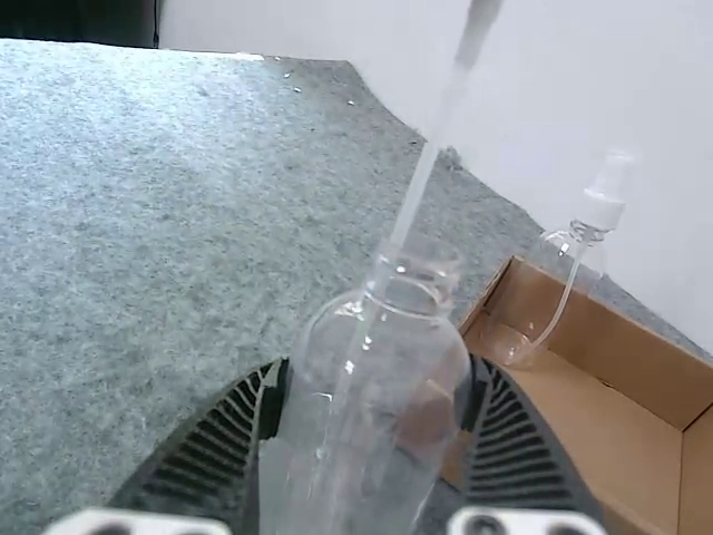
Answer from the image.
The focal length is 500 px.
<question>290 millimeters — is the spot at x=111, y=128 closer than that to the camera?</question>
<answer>No</answer>
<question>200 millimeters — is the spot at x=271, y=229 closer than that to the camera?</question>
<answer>No</answer>
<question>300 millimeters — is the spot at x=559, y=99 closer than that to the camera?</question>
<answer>No</answer>
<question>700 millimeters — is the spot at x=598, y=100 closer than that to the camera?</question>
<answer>Yes</answer>
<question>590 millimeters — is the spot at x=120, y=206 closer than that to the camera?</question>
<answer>Yes</answer>
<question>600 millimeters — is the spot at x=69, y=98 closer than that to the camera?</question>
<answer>Yes</answer>
